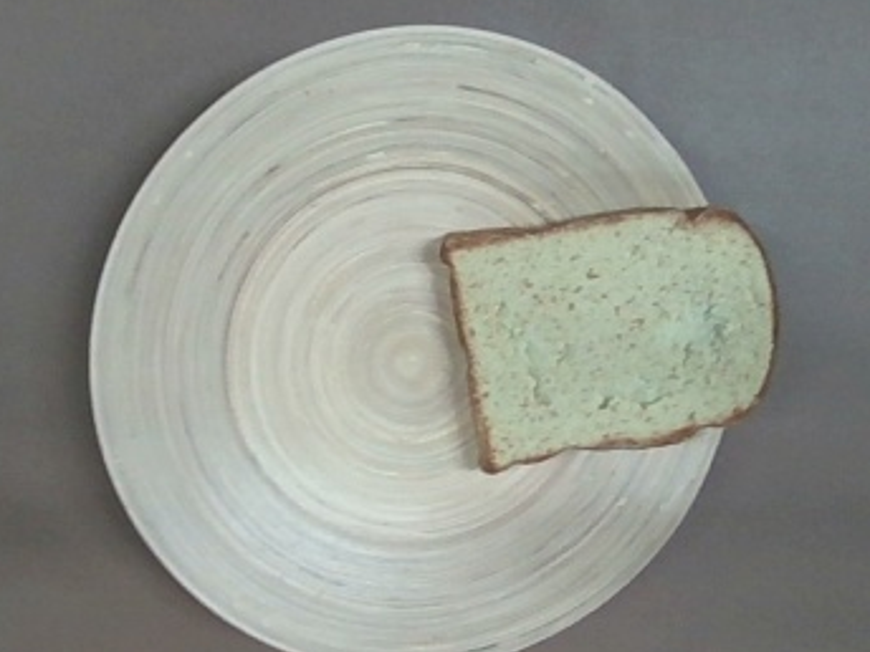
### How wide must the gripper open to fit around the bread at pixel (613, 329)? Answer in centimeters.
Best guess: 14.0 centimeters.

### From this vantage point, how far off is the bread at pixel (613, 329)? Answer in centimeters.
About 45.2 centimeters.

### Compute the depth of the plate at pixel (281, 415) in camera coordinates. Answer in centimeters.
Somewhere near 47.5 centimeters.

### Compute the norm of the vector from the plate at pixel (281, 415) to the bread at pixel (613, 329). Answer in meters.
Around 0.161 meters, point to point.

